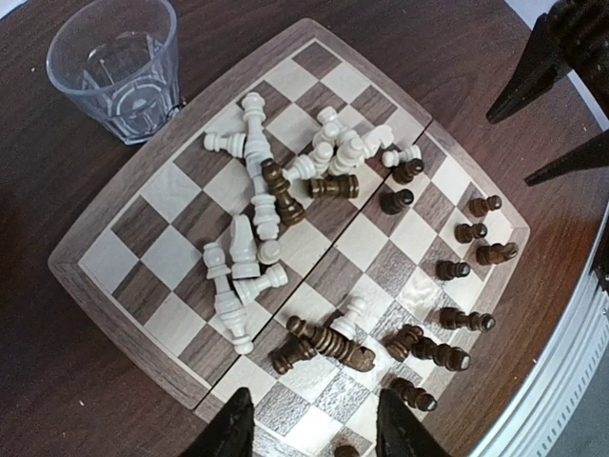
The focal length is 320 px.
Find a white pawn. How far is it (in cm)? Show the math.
Pixel: (248, 289)
Opposite edges: (238, 293), (285, 274)
Apparent size = √((285 - 238)² + (293 - 274)²) = 51 px
Physical size ≈ 3.0 cm
Distance from the camera = focal length × physical size / apparent size = 320 × 3.0 / 51 = 18.8 cm
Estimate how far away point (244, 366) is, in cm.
18.9
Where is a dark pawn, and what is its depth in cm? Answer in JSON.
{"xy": [394, 202], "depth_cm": 20.9}
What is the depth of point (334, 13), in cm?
27.4
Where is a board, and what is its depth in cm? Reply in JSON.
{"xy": [127, 261], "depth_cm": 18.2}
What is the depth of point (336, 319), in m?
0.20
